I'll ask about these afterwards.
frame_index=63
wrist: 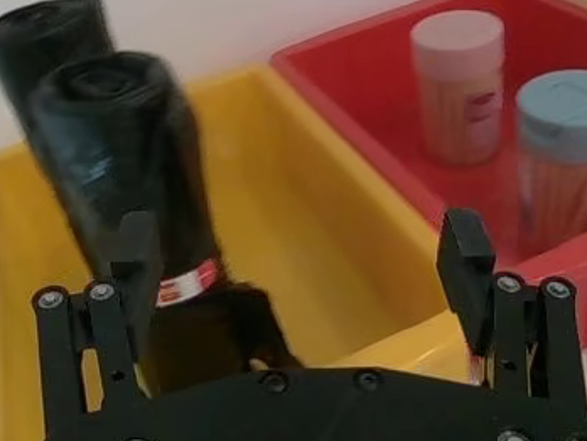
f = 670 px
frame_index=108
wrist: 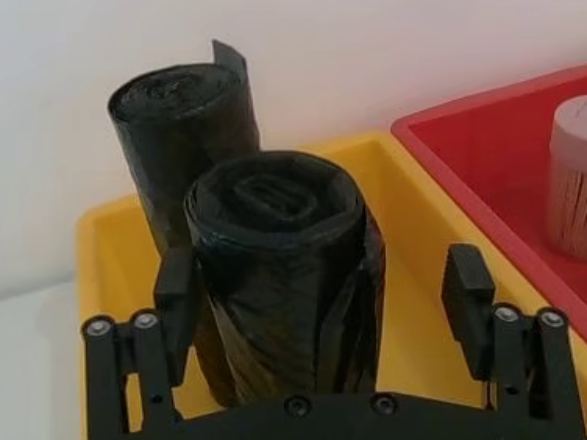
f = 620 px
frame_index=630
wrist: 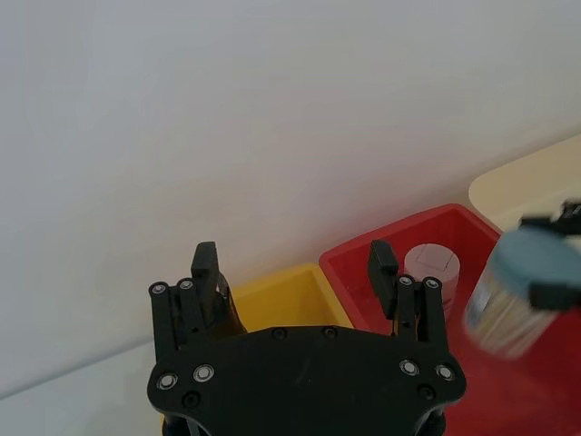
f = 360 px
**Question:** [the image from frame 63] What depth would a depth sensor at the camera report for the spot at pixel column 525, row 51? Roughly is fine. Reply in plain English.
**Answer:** The spot at pixel column 525, row 51 is at a depth of 432 millimeters.

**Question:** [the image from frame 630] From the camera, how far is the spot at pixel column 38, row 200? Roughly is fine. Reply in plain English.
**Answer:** The photo places the spot at pixel column 38, row 200 at a depth of 307 millimeters.

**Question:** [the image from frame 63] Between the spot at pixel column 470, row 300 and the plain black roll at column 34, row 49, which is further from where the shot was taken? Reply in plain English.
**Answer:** Between the plain black roll at column 34, row 49 and the spot at pixel column 470, row 300, the greater distance from the camera belongs to the plain black roll at column 34, row 49.

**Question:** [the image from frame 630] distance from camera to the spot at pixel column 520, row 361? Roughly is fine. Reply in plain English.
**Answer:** In camera coordinates, the spot at pixel column 520, row 361 has a depth of 339 millimeters.

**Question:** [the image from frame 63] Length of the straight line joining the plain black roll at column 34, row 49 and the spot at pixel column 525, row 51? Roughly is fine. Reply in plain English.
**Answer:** The plain black roll at column 34, row 49 and the spot at pixel column 525, row 51 are 316 millimeters apart.

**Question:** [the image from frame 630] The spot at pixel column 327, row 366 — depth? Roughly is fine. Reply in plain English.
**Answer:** Measured from the camera, the spot at pixel column 327, row 366 is 99 millimeters away.

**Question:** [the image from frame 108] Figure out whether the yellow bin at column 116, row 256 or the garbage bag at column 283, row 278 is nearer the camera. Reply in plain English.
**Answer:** Of the garbage bag at column 283, row 278 and the yellow bin at column 116, row 256, nearest the camera position is the garbage bag.

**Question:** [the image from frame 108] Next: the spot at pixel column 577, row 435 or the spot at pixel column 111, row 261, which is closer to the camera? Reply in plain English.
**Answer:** The spot at pixel column 577, row 435 and the spot at pixel column 111, row 261 differ in depth, and the closer of them is the spot at pixel column 577, row 435.

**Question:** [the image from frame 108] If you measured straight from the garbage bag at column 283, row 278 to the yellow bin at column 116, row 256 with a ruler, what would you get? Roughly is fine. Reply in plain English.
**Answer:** A straight line from the garbage bag at column 283, row 278 to the yellow bin at column 116, row 256 would be 218 millimeters long.

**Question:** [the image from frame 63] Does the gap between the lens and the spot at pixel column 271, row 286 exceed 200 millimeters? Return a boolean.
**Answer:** True

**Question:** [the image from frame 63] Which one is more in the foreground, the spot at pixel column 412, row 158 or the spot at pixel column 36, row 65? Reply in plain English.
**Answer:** Out of the spot at pixel column 412, row 158 and the spot at pixel column 36, row 65, closest to the camera is the spot at pixel column 36, row 65.

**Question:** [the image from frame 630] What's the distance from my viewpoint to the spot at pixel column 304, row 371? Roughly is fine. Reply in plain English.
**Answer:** The depth of the spot at pixel column 304, row 371 is 98 millimeters.

